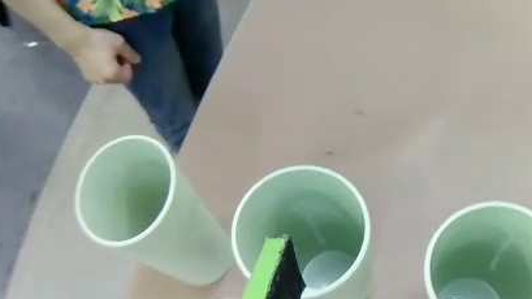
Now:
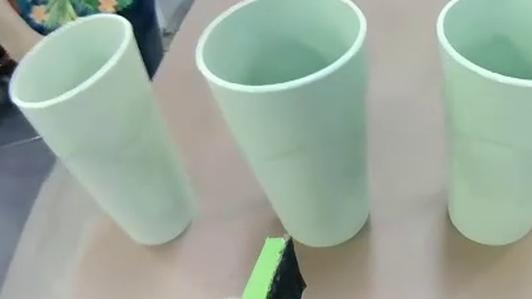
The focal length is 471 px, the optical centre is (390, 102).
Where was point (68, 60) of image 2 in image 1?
[123, 162]
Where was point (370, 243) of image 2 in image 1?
out of view
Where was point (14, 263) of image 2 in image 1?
[59, 158]
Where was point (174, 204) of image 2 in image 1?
[214, 263]
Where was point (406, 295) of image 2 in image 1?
out of view
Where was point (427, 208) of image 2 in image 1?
out of view
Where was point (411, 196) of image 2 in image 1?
[407, 284]
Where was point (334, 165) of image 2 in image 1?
out of view
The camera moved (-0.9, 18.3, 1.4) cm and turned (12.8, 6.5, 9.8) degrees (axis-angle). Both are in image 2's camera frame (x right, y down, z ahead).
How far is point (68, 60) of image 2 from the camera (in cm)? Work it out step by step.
Match in image 1: (123, 162)
Lens distortion: too large to triangulate
Estimated depth ≈ 26.7 cm
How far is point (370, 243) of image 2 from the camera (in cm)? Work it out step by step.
Match in image 1: out of view, so can't triangulate
Estimated depth ≈ 32.4 cm
